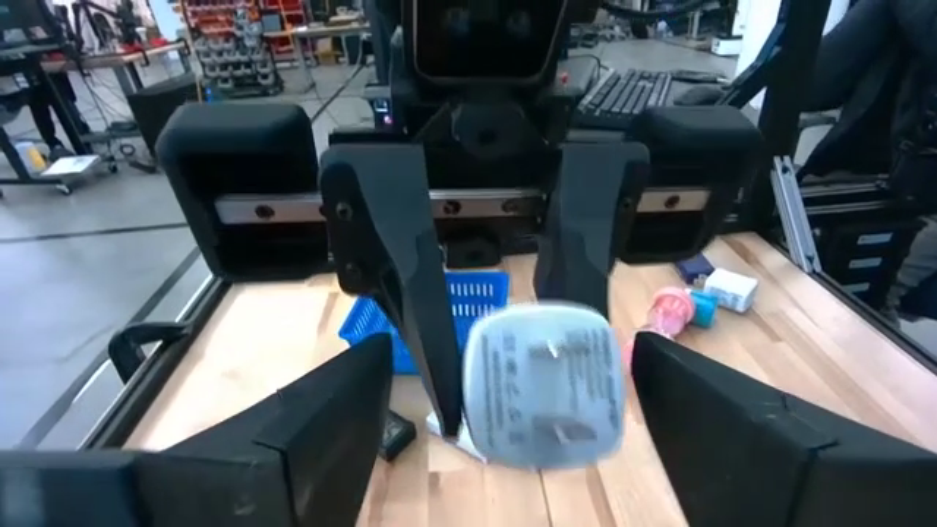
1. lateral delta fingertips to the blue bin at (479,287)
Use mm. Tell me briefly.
Best guess: 4 millimeters to the left.
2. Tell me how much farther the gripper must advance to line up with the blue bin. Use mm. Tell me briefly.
Roughly 384 millimeters ahead of the tips.
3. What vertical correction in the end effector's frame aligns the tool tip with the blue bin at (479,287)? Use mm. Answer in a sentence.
It's 142 millimeters down in the gripper's frame.
